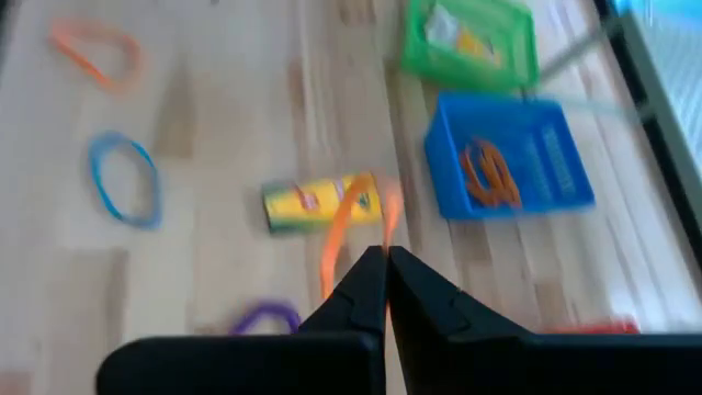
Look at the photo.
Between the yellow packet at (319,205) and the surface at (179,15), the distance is 0.218 m.
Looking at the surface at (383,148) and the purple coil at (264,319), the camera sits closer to the purple coil at (264,319).
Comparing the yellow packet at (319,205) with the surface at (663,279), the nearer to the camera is the yellow packet at (319,205).
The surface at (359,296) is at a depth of 0.071 m.
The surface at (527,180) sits 0.389 m from the camera.
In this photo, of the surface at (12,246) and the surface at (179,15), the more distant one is the surface at (179,15).
